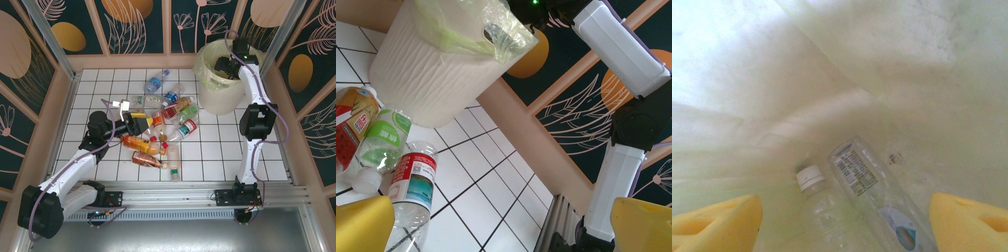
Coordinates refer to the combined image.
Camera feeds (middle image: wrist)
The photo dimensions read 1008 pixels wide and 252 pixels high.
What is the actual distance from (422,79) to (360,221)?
14.61 inches

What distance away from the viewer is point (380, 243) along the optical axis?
0.084 meters

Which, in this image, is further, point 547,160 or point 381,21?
point 547,160

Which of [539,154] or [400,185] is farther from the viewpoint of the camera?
[539,154]

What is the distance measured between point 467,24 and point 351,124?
0.707ft

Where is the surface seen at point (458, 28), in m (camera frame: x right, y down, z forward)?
(-0.071, -0.151, 0.343)

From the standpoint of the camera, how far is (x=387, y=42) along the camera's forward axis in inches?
16.35

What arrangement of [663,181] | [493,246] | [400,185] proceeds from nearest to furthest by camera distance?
[400,185] < [493,246] < [663,181]

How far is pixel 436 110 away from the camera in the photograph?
46.6 centimetres

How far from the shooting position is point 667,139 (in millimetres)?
668

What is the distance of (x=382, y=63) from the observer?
429mm

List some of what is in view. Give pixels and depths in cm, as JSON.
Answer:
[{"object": "red-labelled bottle", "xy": [413, 179], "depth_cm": 31.2}]

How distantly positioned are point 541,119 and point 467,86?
0.414 meters

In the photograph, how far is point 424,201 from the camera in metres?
0.299

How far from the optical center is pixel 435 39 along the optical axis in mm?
362

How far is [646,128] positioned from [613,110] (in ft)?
1.166

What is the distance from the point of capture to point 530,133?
2.668ft

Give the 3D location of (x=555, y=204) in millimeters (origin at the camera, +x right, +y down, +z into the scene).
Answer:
(166, 254, 719)
